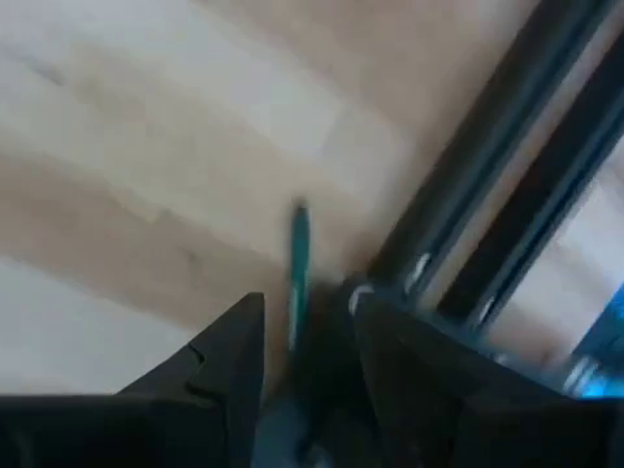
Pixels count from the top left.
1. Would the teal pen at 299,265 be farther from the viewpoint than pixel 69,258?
yep
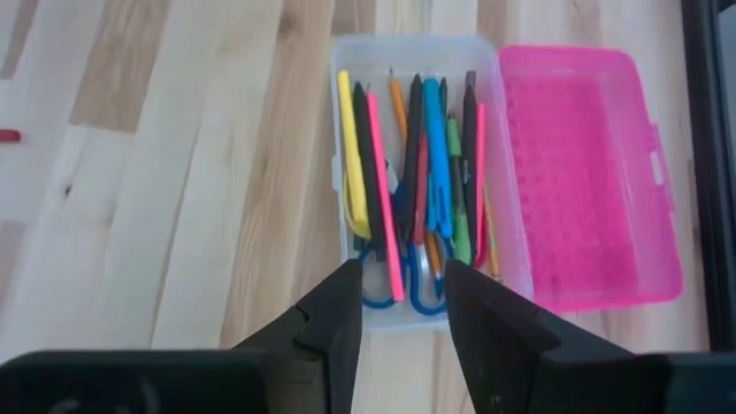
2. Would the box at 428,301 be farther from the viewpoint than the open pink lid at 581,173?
nope
